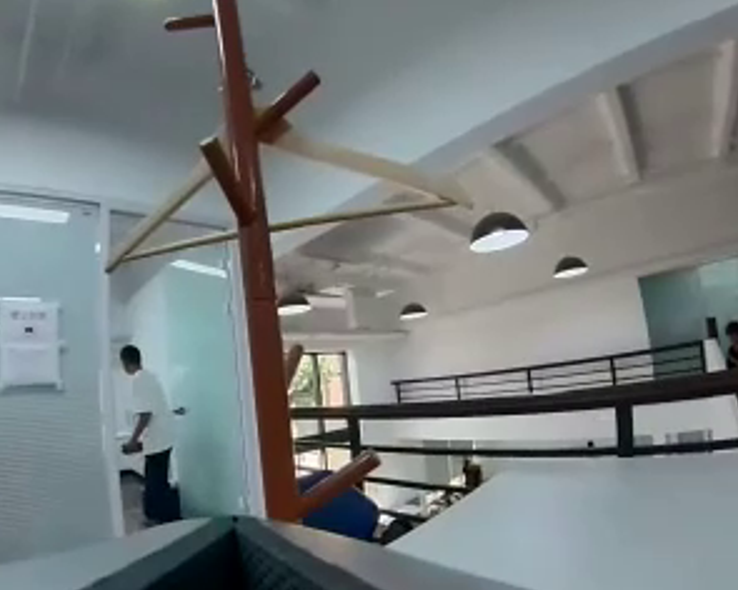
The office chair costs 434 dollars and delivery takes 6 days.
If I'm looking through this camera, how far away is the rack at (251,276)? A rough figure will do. 0.4 meters
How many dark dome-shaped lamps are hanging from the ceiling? Four
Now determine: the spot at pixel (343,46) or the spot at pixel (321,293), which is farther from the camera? the spot at pixel (321,293)
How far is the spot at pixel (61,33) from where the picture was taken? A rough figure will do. 1.7 meters
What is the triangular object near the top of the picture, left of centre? It is a light-coloured clothes hanger.
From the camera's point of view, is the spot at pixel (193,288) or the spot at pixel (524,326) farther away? the spot at pixel (524,326)
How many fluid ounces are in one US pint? There are 16 fluid ounces in one US pint.
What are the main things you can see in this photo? A wooden coat stand, a clothes hanger, hanging lamps, railings, glass panels and people
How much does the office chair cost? The office chair costs 434 dollars.
